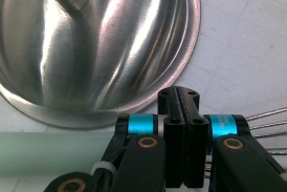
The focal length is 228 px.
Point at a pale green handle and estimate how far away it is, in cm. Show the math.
Location: (10, 153)
Endpoints: (22, 132), (22, 175)
Apparent size = 175 - 132 = 43 px
Physical size ≈ 2.5 cm
Depth = focal length × physical size / apparent size = 228 × 2.5 / 43 = 13.3 cm
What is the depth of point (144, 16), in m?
0.140
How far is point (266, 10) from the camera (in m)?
0.141
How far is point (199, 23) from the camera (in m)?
0.142
